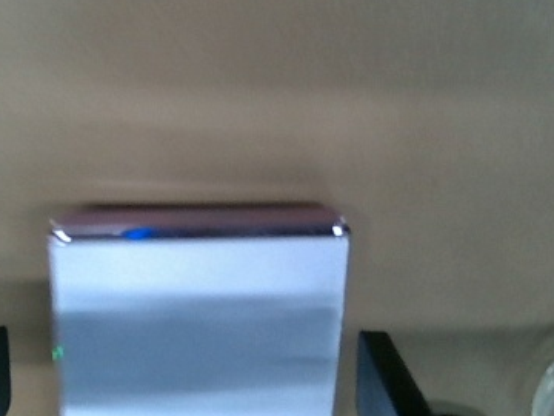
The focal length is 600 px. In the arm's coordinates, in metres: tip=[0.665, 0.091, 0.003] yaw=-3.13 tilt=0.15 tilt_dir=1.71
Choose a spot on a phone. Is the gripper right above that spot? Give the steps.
Phone: pixel (194, 350)
Where the gripper would land: (189, 345)
Gap right in the image ≈ 0.001 m
Gap up in the image ≈ 0.002 m
Image right, in the arm's axes = (cos(yaw), sin(yaw)) = (cos(-3.13), sin(-3.13)) = (-1.000, -0.012)
Image up, in the arm's axes = (-sin(yaw), cos(yaw)) = (0.012, -1.000)
Move = gap right × image right + gap up × image up = 0.001 × (-1.000, -0.012) + 0.002 × (0.012, -1.000) = (-0.001, -0.002) m
Target = tip + move = (0.665, 0.091) + (-0.001, -0.002) = (0.664, 0.089) m
Length of the move = √((-0.001)² + (-0.002)²) = 0.002 m
Lined up (within 0.02 m)? 0.002 < 0.02, so yes
